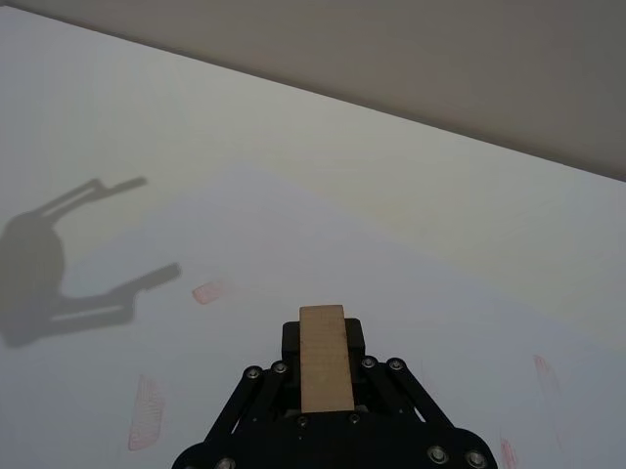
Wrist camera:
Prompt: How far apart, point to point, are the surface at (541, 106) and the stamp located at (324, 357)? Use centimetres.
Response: 23.0 centimeters.

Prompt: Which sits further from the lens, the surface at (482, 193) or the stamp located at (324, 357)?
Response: The surface at (482, 193).

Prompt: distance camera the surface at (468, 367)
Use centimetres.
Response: 17.4 centimeters.

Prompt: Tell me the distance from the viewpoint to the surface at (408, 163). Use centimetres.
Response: 27.0 centimeters.

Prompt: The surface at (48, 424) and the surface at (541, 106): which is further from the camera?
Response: The surface at (541, 106).

